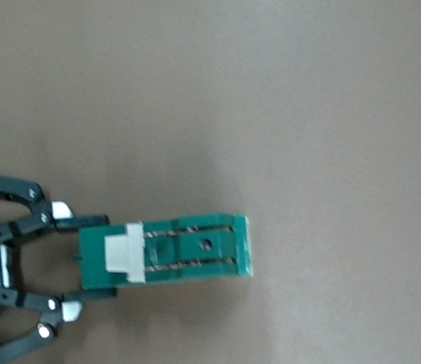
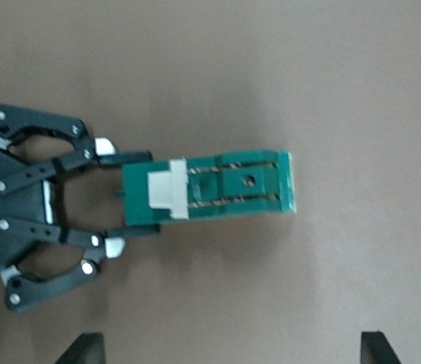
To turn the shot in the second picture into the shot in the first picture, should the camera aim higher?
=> Yes
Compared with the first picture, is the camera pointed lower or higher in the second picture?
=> Lower
